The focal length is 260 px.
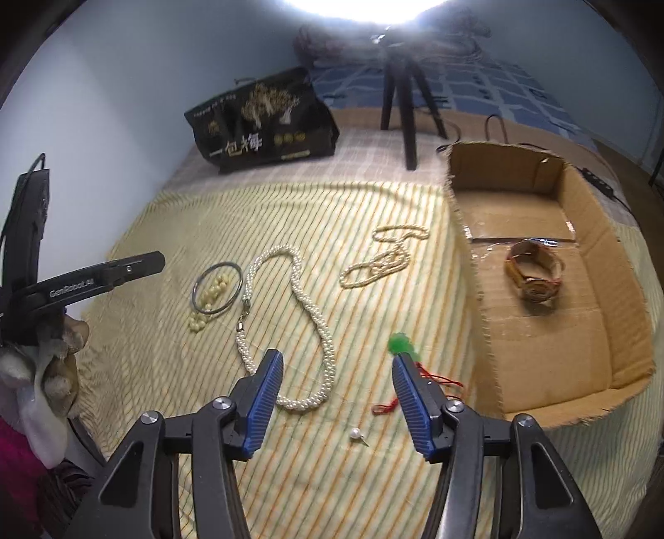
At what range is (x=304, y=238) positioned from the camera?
10.93 inches

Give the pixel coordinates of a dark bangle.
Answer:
(217, 289)

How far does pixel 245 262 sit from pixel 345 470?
24.0 centimetres

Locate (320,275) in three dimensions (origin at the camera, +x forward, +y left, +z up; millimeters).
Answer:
(248, 13, 12)

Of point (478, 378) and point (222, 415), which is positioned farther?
point (478, 378)

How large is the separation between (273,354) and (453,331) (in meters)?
0.149

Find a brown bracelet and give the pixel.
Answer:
(533, 276)

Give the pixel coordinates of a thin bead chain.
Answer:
(384, 257)

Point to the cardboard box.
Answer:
[623,290]

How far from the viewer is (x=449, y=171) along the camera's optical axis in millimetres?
196

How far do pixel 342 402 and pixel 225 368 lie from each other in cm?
11.9

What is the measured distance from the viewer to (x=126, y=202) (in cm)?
40.3

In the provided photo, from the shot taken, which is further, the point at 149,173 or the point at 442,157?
the point at 149,173

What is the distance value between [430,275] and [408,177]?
0.149 metres

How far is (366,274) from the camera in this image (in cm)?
23.9

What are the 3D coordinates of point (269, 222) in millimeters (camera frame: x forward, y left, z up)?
(306, 81, 82)

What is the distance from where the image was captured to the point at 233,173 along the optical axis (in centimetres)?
40.2

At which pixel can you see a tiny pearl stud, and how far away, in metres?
(356,434), 0.169 metres

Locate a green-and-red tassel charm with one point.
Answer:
(401,345)

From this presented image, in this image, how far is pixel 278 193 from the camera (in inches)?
12.98

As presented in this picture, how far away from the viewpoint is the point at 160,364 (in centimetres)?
24.6

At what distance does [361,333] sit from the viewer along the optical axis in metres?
0.210

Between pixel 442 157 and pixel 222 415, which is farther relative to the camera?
pixel 442 157
